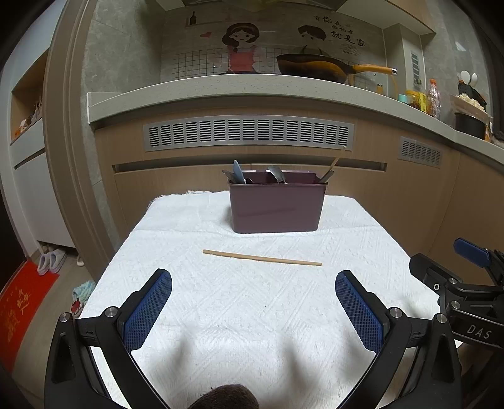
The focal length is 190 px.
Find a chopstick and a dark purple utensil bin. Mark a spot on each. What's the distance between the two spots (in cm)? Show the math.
Chopstick: at (205, 252), depth ≈ 33.0 cm
Dark purple utensil bin: at (265, 206), depth ≈ 35.9 cm
Offset in the image plane ≈ 13.3 cm
Depth offset = 35.9 - 33.0 = 2.9 cm
Distance = √(offset in the image plane² + depth offset²) = √(13.3² + 2.9²) = 13.6 cm
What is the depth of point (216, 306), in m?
0.234
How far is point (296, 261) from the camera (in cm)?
31.0
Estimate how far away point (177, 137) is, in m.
0.464
